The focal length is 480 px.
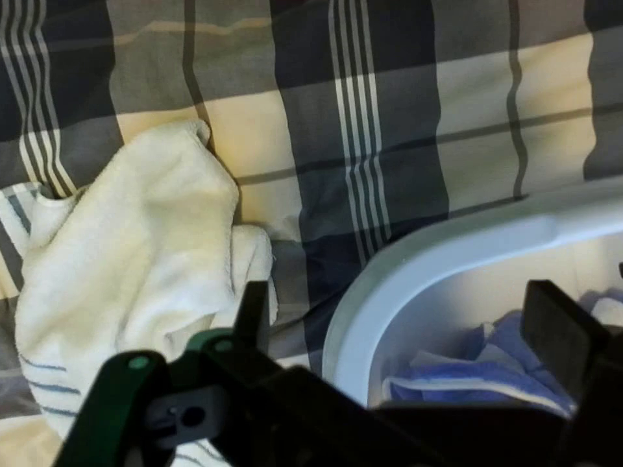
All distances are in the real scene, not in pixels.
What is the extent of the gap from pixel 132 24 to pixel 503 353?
1.546ft

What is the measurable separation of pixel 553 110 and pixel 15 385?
0.605 m

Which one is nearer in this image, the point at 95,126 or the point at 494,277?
the point at 95,126

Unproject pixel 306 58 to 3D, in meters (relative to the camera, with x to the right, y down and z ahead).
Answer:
(-0.005, -0.161, 0.440)

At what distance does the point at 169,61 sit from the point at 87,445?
41.3 cm

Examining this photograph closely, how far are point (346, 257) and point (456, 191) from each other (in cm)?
12.7

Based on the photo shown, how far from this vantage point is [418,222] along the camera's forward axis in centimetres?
47.5

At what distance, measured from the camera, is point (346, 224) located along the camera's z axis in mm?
477

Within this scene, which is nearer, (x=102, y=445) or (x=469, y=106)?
(x=102, y=445)

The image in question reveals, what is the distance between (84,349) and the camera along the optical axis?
1.492 feet

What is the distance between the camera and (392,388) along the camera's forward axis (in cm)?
43.4

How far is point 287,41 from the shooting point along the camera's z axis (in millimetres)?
437

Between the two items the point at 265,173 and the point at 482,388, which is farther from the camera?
the point at 265,173

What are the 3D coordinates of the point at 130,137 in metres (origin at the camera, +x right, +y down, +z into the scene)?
(-0.168, -0.089, 0.443)

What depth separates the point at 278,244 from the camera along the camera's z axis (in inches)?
18.88

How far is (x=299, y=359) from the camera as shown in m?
0.508

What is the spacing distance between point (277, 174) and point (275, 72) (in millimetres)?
94

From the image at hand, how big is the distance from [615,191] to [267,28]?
31.5cm

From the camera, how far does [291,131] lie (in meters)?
0.453

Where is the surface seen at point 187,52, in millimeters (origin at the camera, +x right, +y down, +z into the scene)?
(-113, -165, 435)

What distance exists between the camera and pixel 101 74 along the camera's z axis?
0.434 metres

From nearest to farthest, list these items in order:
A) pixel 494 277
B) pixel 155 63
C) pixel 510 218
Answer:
pixel 510 218 < pixel 155 63 < pixel 494 277

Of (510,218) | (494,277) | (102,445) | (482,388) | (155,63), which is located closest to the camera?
(102,445)
